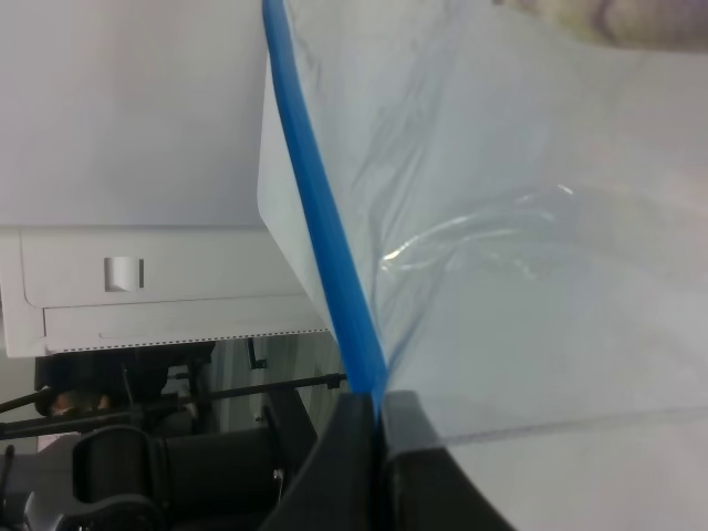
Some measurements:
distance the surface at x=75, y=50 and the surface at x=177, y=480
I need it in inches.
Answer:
17 inches
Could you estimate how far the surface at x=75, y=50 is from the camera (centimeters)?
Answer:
66 centimeters
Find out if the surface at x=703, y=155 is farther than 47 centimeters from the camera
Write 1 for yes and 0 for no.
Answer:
0
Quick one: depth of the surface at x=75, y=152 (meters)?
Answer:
0.75 meters
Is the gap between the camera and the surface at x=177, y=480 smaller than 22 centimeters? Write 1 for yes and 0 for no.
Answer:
0
